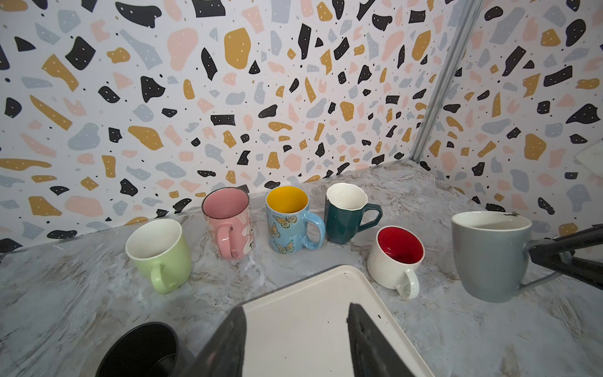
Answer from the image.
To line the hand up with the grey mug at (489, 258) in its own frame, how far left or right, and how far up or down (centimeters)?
It's 24.4 centimeters to the right and 9.4 centimeters down.
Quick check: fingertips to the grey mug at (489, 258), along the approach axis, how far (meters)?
About 0.142 meters, forward only.
